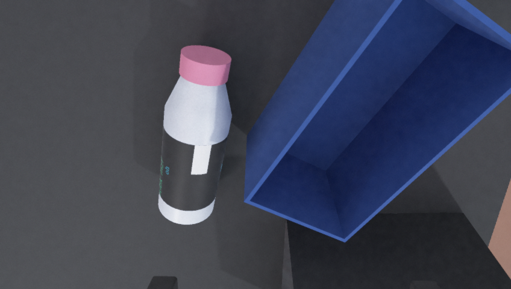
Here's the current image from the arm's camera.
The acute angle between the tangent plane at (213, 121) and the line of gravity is 52 deg.
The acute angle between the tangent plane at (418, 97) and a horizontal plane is 90 deg.
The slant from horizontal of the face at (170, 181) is 32 deg.
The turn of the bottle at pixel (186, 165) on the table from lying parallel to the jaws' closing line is 77 deg.
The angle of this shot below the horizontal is 55 deg.
